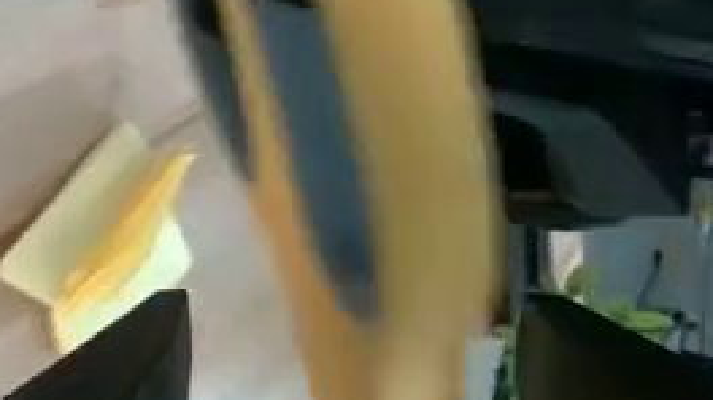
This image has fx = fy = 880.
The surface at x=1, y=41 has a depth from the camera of 0.284 meters.
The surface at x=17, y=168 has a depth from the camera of 0.297 meters.
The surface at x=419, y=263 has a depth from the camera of 0.073 meters.
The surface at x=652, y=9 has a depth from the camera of 0.081 meters.
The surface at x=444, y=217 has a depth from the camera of 0.072 meters.
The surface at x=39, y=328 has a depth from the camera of 0.316 meters.
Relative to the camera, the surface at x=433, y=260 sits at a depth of 0.073 meters.
